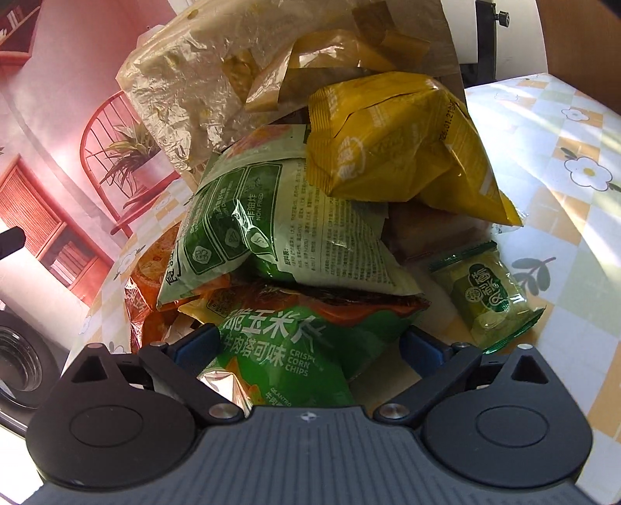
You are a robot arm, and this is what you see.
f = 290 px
How much distance separates the camera from the green crisp corn chips bag at (295, 354)?
Answer: ~4.0 inches
Report the depth value at the plastic-lined brown cardboard box at (217, 78).
Answer: ~7.9 inches
The crumpled yellow foil bag at (400, 144) or the spot at pixel (259, 125), which one's closer?
Answer: the crumpled yellow foil bag at (400, 144)
